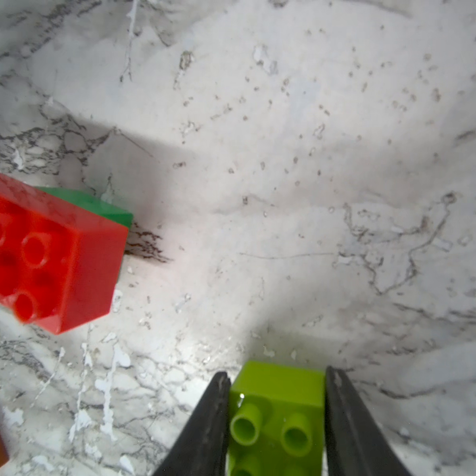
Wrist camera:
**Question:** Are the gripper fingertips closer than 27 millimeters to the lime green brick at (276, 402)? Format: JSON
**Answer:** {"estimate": true}

